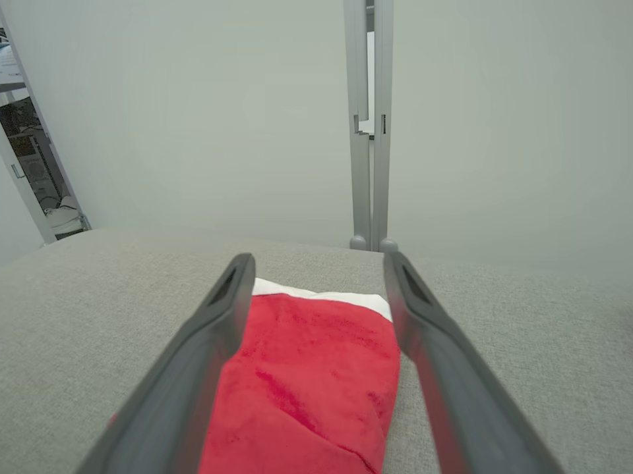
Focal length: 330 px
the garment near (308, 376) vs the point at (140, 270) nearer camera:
garment near (308, 376)
